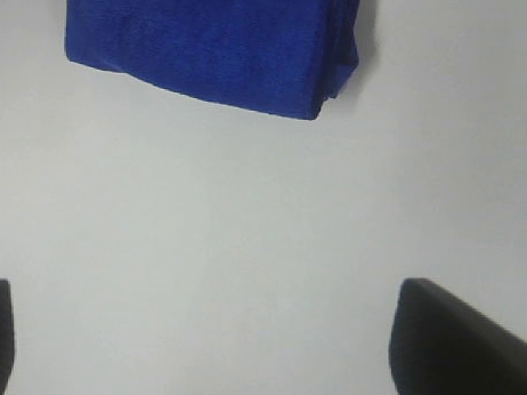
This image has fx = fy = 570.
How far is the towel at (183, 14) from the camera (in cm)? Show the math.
Physical size ~ 15.3 cm
Edge pixels: (67, 11), (353, 20)
Size in pixels = sqrt((353 - 67)**2 + (20 - 11)**2) = 286 px
Distance = focal length * physical size / size in pixels = 570 * 15.3 / 286 = 30.5 cm
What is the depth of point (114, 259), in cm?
38.6
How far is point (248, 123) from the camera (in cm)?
34.1
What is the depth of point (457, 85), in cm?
29.9
